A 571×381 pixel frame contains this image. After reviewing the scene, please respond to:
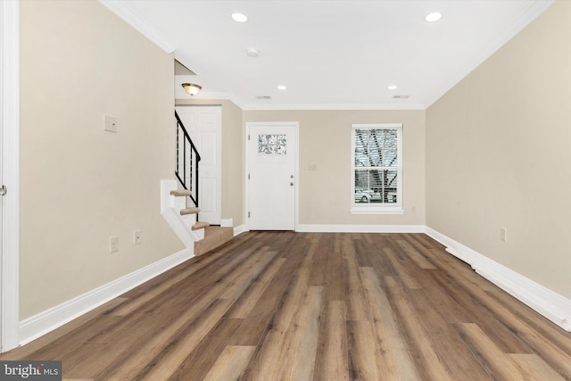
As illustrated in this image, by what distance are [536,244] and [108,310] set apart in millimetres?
3436

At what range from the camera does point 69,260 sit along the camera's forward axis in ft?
6.18

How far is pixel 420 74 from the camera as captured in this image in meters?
3.77

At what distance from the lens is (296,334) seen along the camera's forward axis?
1659 millimetres

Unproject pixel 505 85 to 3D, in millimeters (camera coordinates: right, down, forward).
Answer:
(2159, -1033, 2676)

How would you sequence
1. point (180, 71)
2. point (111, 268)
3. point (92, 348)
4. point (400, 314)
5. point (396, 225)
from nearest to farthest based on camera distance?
point (92, 348) → point (400, 314) → point (111, 268) → point (180, 71) → point (396, 225)

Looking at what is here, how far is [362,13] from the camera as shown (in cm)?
241

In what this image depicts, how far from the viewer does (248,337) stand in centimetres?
163

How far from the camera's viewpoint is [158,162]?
2.86 m

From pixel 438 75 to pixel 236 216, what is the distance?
390 centimetres

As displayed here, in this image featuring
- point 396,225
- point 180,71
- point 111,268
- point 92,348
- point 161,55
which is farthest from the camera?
point 396,225

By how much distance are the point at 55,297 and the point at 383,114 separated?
5.33 meters

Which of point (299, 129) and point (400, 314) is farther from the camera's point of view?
point (299, 129)

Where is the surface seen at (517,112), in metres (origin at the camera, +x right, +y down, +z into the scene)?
(2.13, -0.71, 2.49)

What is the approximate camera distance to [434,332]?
1.68 m

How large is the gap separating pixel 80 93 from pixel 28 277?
1273mm

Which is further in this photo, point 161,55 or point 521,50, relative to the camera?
point 161,55

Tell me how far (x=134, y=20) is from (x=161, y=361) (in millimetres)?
2752

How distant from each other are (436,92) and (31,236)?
5198 millimetres

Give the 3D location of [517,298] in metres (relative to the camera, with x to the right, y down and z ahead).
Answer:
(1.88, 0.87, 2.21)

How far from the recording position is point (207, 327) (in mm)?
1752

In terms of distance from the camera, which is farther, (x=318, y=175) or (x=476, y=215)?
(x=318, y=175)

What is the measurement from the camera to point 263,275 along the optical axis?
2766mm
